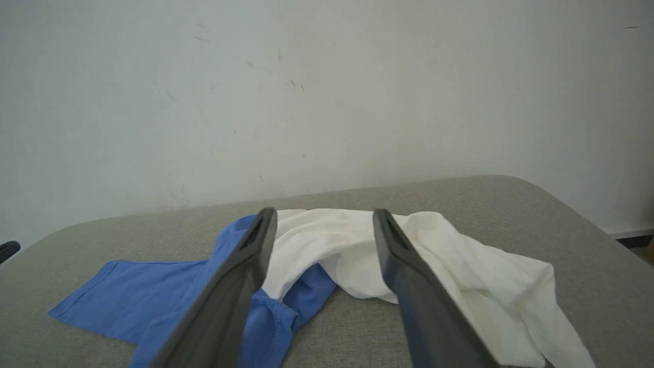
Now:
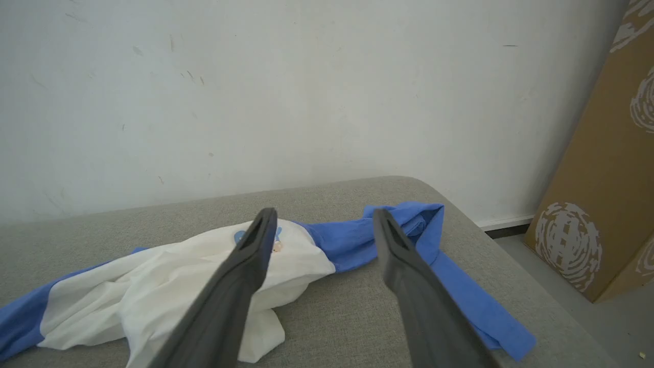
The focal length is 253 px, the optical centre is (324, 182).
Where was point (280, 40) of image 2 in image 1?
[375, 43]
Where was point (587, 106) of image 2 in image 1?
out of view
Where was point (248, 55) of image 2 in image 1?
[344, 61]
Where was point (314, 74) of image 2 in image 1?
[406, 74]
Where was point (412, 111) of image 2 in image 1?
[511, 105]
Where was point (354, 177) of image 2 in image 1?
[443, 177]
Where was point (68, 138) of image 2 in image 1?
[191, 142]
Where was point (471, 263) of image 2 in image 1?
[602, 266]
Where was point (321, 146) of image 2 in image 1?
[409, 145]
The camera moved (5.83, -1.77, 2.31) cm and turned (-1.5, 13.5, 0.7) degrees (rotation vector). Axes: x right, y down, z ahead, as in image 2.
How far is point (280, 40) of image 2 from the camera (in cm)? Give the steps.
Same point in image 1: (375, 43)
Lens distortion: small
With the camera's turn undone = (375, 43) rotated by (1.5, -13.5, -0.7) degrees = (313, 37)
Disparity in x = 313 - 280 = 33 px
Pixels from centre = 313 - 324 = -11 px
Depth = (focal length · move right - pixels from centre · move ahead) / disparity = (253 · 5.83 - (-11) · 2.31) / 33 = (1474.99 - (-25.41)) / 33 = 1500.4 / 33 = 45.5 cm
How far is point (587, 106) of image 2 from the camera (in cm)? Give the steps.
Same point in image 1: out of view, so can't triangulate
Estimated depth ≈ 56.4 cm
